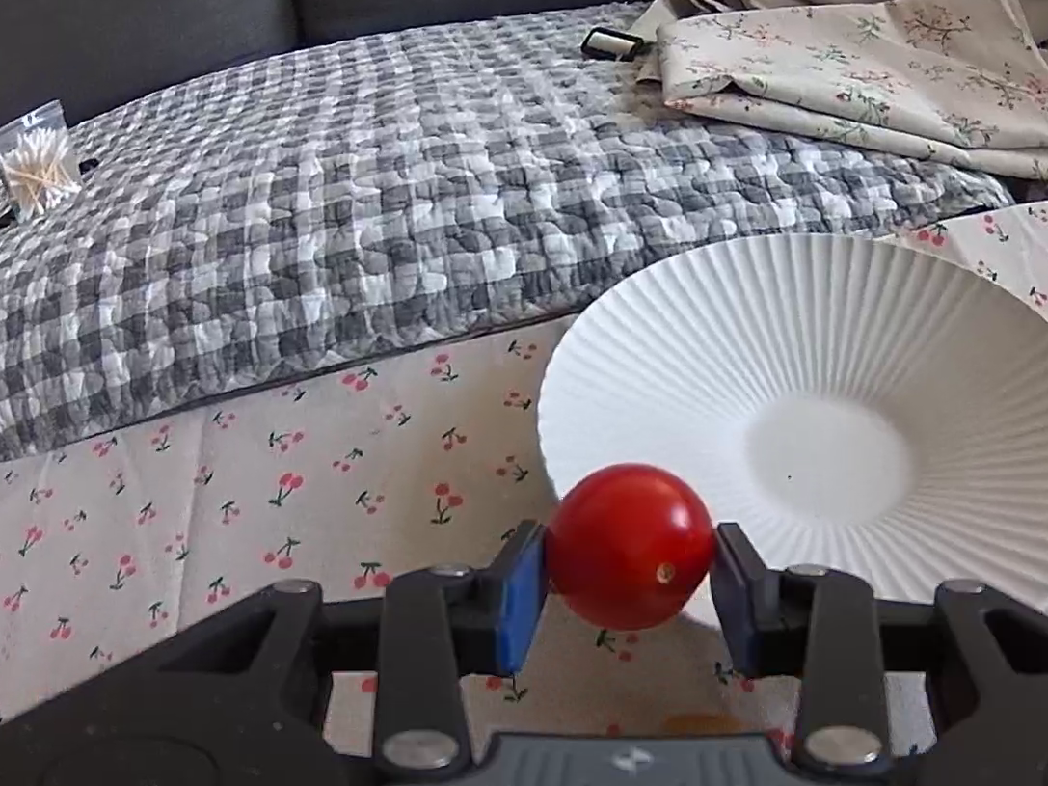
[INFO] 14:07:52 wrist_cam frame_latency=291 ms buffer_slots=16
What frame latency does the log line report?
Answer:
The log line reports a frame latency of 291 ms.
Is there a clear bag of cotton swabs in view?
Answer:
Yes, a clear bag of cotton swabs is at the left edge.
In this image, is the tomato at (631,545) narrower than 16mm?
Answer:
No.
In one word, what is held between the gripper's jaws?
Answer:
Tomato
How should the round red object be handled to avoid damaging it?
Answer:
Grip it gently and evenly around its sides so the skin doesn't bruise or split.
